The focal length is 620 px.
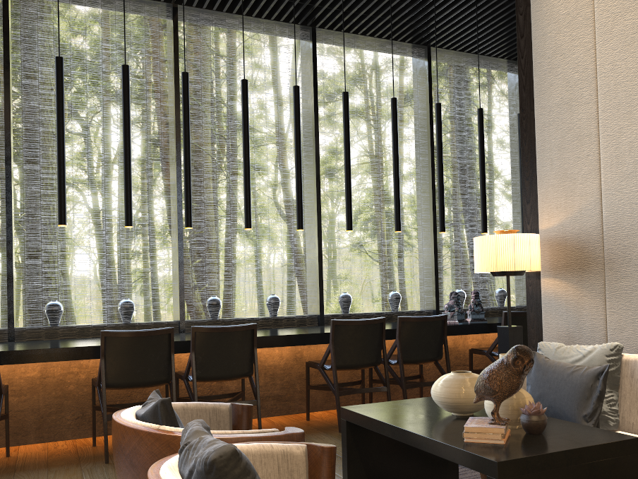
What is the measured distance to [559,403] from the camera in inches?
107

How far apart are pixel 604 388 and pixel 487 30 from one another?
550 cm

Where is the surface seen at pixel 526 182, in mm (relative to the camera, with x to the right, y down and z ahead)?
(1279, -349, 3856)

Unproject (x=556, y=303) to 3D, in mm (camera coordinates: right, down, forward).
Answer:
(1393, 374, 3616)

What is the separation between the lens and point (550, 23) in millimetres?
3731

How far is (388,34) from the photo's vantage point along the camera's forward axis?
284 inches

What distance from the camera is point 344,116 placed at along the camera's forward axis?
573 centimetres

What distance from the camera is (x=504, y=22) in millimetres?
7079

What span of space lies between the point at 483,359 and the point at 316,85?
3.42 metres

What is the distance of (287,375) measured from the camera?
5.25 metres

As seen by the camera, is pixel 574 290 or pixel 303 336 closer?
pixel 574 290

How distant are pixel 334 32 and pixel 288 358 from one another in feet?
12.6

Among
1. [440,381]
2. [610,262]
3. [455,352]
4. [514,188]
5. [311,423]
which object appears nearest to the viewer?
[440,381]

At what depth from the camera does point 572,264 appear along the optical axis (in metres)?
3.52

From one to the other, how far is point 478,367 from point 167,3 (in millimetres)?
4721

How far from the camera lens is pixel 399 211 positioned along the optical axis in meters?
5.86

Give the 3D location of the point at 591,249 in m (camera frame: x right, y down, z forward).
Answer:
(1.49, 0.05, 3.40)

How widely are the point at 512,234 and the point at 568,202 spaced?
0.41 metres

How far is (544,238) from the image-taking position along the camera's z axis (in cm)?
372

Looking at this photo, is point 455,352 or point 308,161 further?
point 308,161

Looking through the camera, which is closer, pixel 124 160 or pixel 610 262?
pixel 610 262

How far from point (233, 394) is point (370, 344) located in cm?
111

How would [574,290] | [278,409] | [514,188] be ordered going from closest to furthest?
[574,290], [278,409], [514,188]
